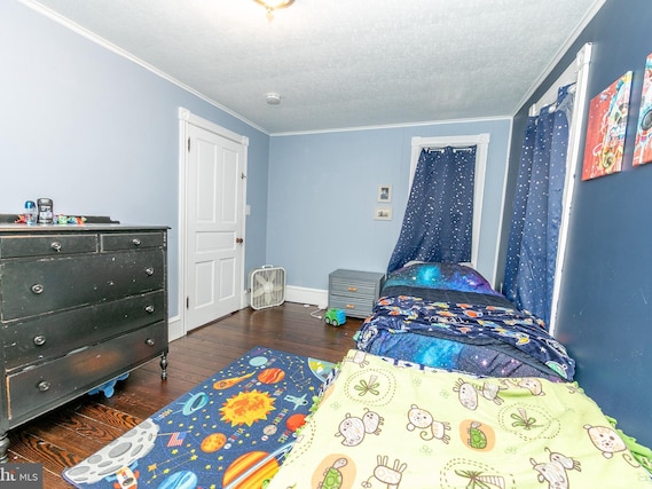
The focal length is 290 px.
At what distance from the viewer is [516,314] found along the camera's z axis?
1966mm

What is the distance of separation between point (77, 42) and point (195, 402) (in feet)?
8.11

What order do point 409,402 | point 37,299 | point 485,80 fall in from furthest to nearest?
point 485,80
point 37,299
point 409,402

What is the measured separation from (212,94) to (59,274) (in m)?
2.12

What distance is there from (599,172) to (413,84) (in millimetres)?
1611

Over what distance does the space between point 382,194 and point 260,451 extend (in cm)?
293

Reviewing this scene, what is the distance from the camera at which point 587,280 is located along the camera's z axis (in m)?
1.41

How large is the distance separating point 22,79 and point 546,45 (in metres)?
3.22

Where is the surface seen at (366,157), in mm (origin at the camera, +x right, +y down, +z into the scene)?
(521, -1115, 3652)

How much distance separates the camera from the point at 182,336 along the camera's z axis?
2808mm

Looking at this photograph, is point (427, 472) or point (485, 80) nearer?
point (427, 472)

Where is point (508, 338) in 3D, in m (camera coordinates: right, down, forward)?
(1.03, 0.53, 1.59)

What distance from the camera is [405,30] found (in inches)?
69.4

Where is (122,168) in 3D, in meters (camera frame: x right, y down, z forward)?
(-1.58, -0.59, 2.24)

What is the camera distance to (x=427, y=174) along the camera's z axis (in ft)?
10.9

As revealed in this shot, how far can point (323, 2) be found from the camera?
1567 mm

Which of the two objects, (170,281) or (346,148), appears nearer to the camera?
(170,281)

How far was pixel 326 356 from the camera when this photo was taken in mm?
2481

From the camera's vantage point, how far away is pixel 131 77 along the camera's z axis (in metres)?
2.25

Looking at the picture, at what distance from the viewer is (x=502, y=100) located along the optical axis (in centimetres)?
269

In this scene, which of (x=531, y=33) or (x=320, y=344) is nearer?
(x=531, y=33)

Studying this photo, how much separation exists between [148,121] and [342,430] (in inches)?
105

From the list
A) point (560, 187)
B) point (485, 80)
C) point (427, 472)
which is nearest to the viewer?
point (427, 472)
